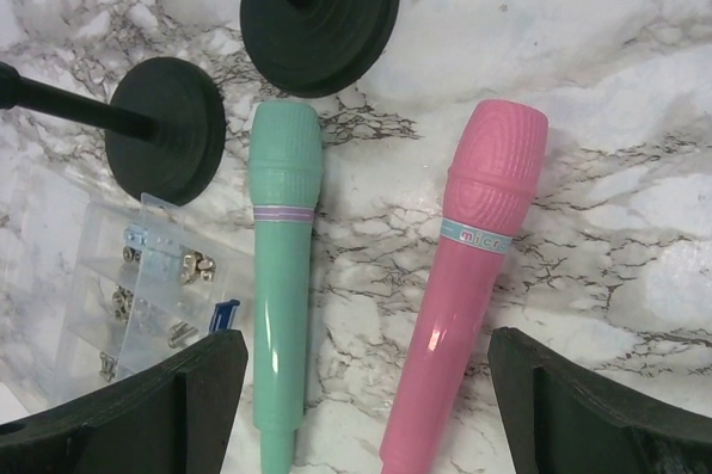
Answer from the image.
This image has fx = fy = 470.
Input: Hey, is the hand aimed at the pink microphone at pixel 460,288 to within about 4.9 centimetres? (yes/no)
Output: No
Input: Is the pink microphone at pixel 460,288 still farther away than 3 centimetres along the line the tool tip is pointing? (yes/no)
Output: Yes
